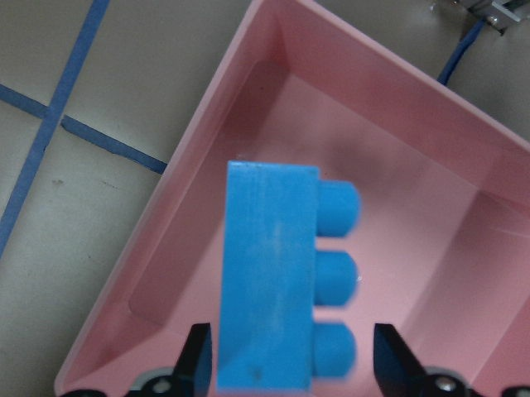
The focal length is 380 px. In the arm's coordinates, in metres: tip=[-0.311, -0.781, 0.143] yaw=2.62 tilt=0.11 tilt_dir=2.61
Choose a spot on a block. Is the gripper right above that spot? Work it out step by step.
Block: at (273, 346)
Where the gripper would land: (285, 307)
Offset right in the picture ≈ -0.006 m
Offset up in the picture ≈ -0.020 m
Picture right, in the arm's axes = (cos(yaw), sin(yaw)) = (cos(2.62), sin(2.62)) = (-0.867, 0.498)
Picture up, in the arm's axes = (-sin(yaw), cos(yaw)) = (-0.498, -0.867)
Move = offset right × picture right + offset up × picture up = -0.006 × (-0.867, 0.498) + (-0.020) × (-0.498, -0.867) = (0.015, 0.014) m
New position = tip + move = (-0.311, -0.781) + (0.015, 0.014) = (-0.296, -0.767) m
Length of the move = √(0.015² + 0.014²) = 0.021 m
Lined up (within 0.02 m)? 0.021 ≥ 0.02, so no
